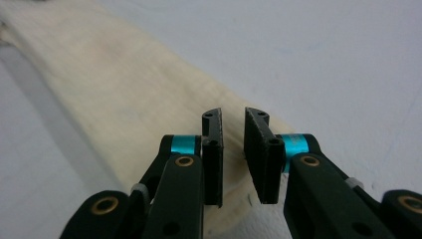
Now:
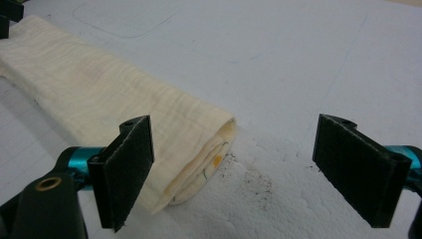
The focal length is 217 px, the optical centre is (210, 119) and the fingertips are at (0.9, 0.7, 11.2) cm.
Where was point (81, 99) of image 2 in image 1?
[98, 82]
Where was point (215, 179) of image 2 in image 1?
[261, 208]
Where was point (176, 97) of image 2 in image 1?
[217, 94]
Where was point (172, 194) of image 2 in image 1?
[210, 226]
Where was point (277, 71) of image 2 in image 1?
[341, 67]
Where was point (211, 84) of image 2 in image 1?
[257, 76]
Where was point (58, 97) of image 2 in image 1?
[69, 76]
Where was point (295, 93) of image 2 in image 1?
[366, 99]
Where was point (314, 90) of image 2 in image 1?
[392, 97]
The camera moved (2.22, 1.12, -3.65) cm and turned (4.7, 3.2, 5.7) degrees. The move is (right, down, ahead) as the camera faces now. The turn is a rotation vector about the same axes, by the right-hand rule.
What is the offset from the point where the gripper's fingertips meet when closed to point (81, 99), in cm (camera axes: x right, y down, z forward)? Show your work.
Same point in image 1: (98, 82)
Lens distortion: small
With the camera's turn undone = (98, 82) rotated by (-4.7, -3.2, -5.7) degrees = (81, 111)
Parallax in y = 111 - 99 = 12 px
Pixels from centre = 111 - 119 = -8 px
Depth = (focal length × move down - pixels from centre × move ahead) / parallax = (217 × 1.12 - (-8) × (-3.65)) / 12 = (243.04 - 29.2) / 12 = 213.84 / 12 = 17.8 cm
Right of the camera = (x - centre x) × depth / focal length = (81 - 210) × 17.8 / 217 = -10.6 cm
Down from the camera = (y - centre y) × depth / focal length = (99 - 119) × 17.8 / 217 = -1.6 cm
From the fingertips = (right, down, depth) - fingertips = (-10.6, -1.6, 17.8) - (0.9, 0.7, 11.2) = (-11.5, -2.3, 6.6) cm
Would closing now pinch that exact spot? no
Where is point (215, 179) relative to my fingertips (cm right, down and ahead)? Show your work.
Same point in image 1: (261, 208)
Lens distortion: small
With the camera's turn undone = (261, 208) rotated by (-4.7, -3.2, -5.7) degrees = (260, 223)
Parallax in x = 260 - 215 = 45 px
Pixels from centre = 260 - 210 = 50 px
Depth = (focal length × move right - pixels from centre × move ahead) / parallax = (217 × 2.22 - 50 × (-3.65)) / 45 = (481.74 - (-182.5)) / 45 = 664.24 / 45 = 14.8 cm
Right of the camera = (x - centre x) × depth / focal length = (215 - 210) × 14.8 / 217 = 0.3 cm
Down from the camera = (y - centre y) × depth / focal length = (179 - 119) × 14.8 / 217 = 4.1 cm
From the fingertips = (right, down, depth) - fingertips = (0.3, 4.1, 14.8) - (0.9, 0.7, 11.2) = (-0.6, 3.4, 3.6) cm
Would closing now pinch that exact spot? no
